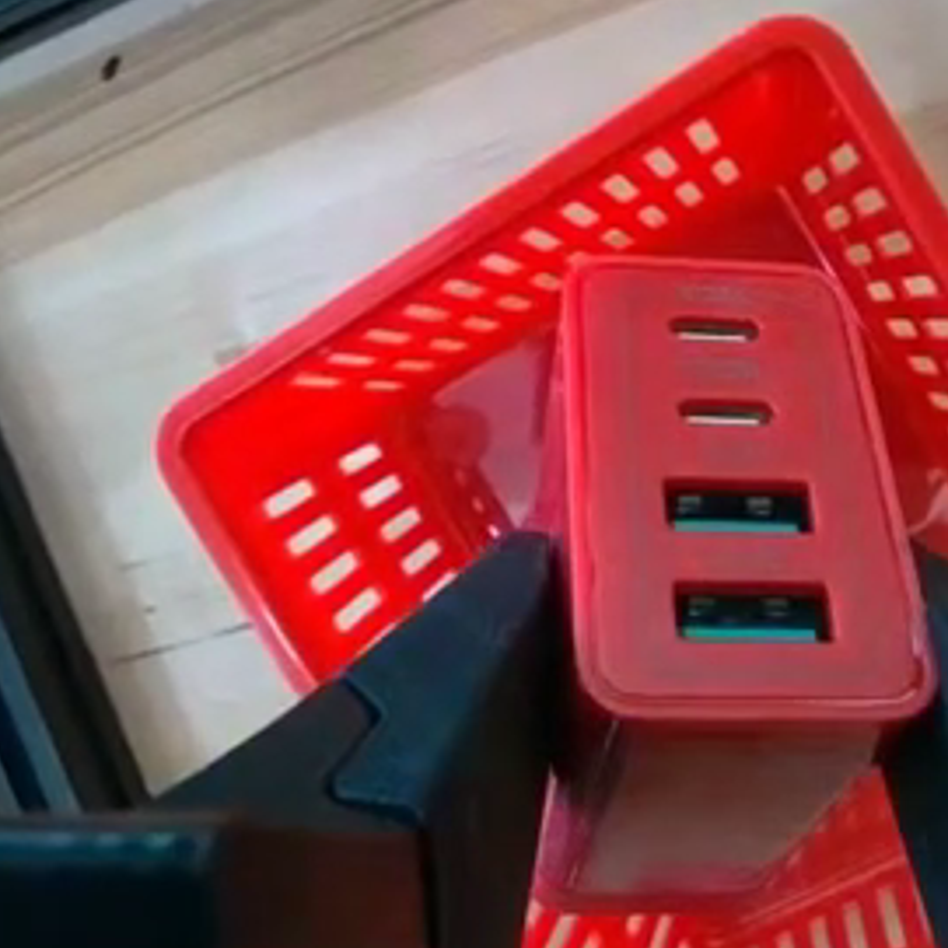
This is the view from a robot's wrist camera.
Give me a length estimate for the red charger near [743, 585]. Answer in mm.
61
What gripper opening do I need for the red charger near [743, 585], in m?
0.028
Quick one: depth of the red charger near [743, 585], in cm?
8.6
